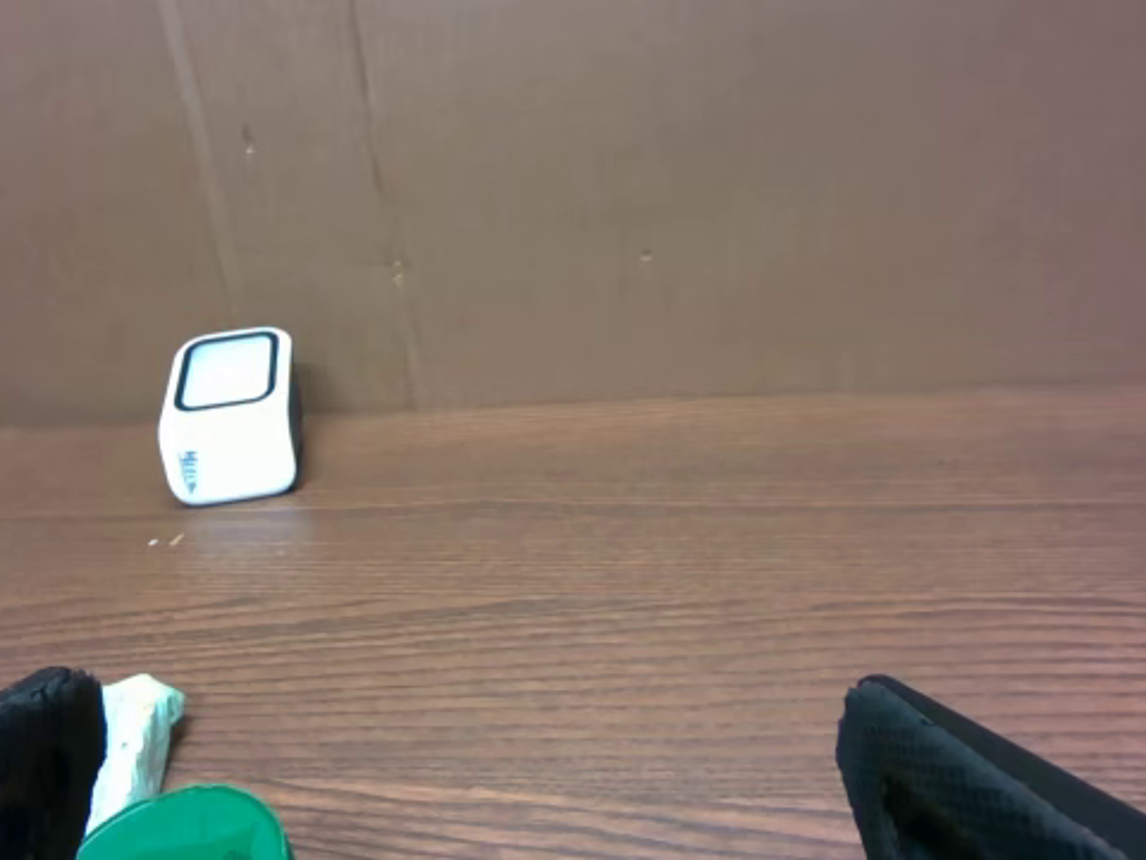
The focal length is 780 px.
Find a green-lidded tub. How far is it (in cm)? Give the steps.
Pixel: (206, 822)
Edge pixels: (106, 822), (278, 822)
Apparent size = 278 - 106 = 172 px
True size ≈ 4.8 cm
Distance from the camera = focal length · true size / apparent size = 780 · 4.8 / 172 = 21.8 cm
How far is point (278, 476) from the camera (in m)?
0.539
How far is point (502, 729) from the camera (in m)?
0.330
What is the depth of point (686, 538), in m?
0.441
